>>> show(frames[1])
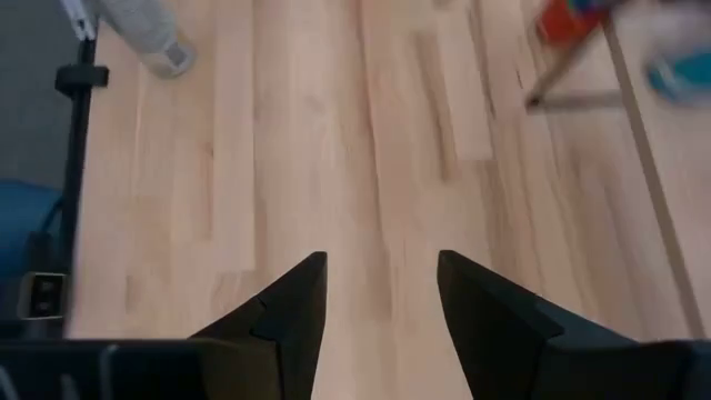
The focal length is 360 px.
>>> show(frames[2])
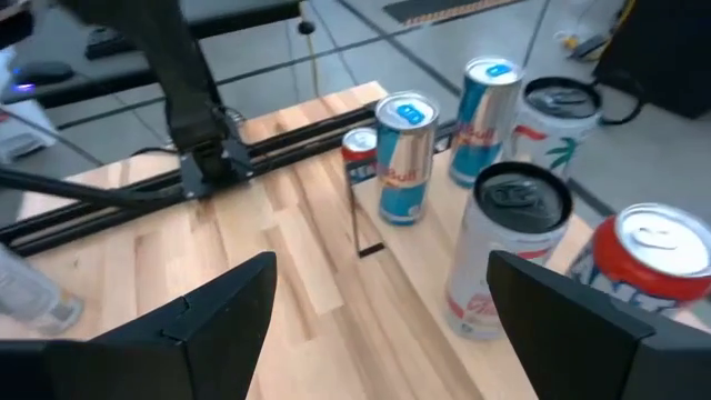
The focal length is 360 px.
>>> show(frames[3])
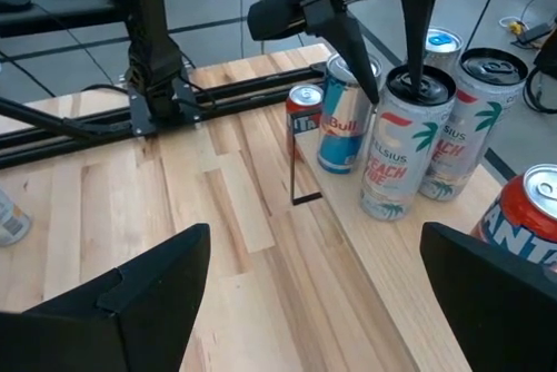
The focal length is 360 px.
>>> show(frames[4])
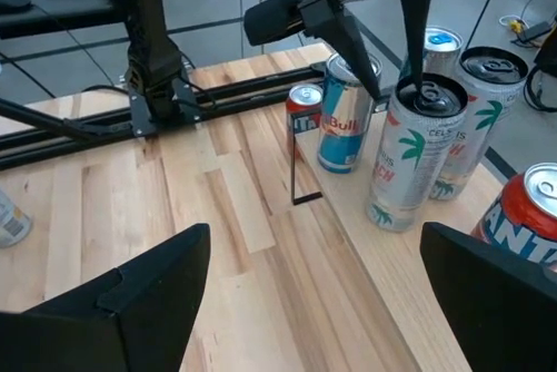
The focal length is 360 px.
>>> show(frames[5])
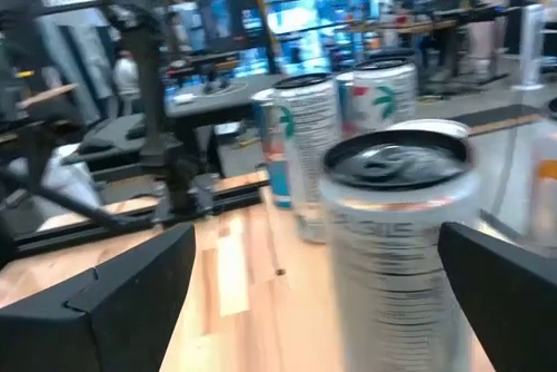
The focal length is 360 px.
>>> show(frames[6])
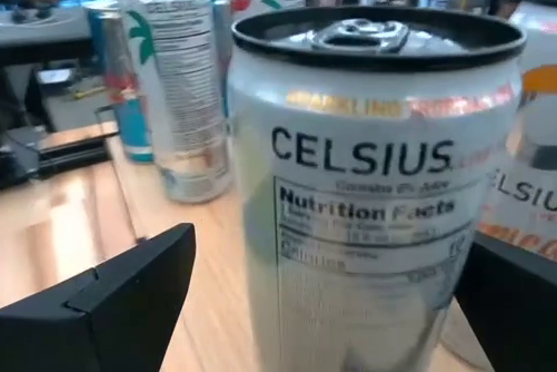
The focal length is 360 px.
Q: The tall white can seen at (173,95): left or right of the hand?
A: Left.
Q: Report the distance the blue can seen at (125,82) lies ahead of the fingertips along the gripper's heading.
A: Roughly 0.203 meters.
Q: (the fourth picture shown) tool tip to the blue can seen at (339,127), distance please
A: Roughly 0.267 meters.
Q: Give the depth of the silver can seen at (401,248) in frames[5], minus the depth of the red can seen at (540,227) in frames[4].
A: -0.128 meters.
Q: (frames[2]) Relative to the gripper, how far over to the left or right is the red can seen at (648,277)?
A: Right by 0.161 meters.
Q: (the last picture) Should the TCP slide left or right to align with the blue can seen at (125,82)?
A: Left.
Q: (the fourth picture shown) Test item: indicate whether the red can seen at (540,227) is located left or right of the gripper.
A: Right.
